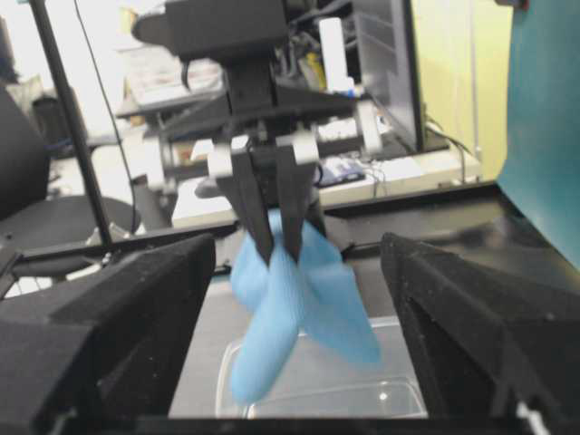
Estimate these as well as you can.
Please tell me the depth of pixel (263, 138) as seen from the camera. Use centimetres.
about 34.1 centimetres
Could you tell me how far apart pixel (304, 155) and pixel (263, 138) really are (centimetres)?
about 2.9 centimetres
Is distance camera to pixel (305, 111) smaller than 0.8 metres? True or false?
true
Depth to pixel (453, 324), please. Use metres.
about 0.103 metres
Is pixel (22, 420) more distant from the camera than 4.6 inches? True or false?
false
